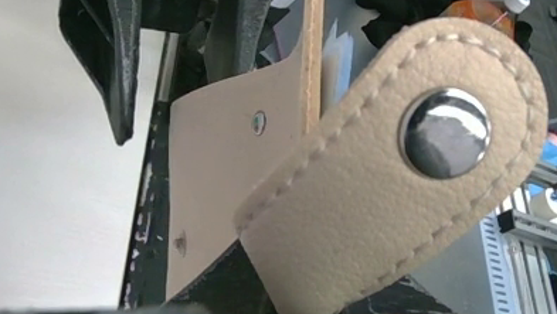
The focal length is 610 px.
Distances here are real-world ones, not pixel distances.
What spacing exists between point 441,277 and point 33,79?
0.51 m

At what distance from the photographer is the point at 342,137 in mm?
69

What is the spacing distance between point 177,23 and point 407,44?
0.24 meters

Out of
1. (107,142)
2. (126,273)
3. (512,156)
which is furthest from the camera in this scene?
(107,142)

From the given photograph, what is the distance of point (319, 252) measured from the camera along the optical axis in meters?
0.08

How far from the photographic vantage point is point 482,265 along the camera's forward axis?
801 mm

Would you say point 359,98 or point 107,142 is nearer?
point 359,98

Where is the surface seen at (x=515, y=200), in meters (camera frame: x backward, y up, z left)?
(-0.904, -0.064, -0.355)

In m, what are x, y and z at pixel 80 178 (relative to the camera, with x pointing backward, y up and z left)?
(-0.579, -0.019, 0.182)

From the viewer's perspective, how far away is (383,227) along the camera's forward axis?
7.2 centimetres

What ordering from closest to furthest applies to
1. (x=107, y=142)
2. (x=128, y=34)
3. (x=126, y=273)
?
(x=128, y=34) → (x=126, y=273) → (x=107, y=142)

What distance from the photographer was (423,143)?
67 millimetres

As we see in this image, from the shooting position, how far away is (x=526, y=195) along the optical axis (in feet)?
3.04

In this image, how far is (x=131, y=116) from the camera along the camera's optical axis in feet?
0.74

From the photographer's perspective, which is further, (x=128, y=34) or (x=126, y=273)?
(x=126, y=273)

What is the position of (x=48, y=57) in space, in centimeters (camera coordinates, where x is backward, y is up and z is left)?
(-61.7, 10.0, 22.8)

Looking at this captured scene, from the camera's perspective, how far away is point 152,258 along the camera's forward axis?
58.0 centimetres

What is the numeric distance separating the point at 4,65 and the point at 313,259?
0.58 metres

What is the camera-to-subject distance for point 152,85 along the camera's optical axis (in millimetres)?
669

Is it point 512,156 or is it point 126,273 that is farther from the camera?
point 126,273

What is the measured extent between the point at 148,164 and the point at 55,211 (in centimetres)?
10.2

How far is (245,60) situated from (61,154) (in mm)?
390

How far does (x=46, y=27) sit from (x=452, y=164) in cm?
63.5
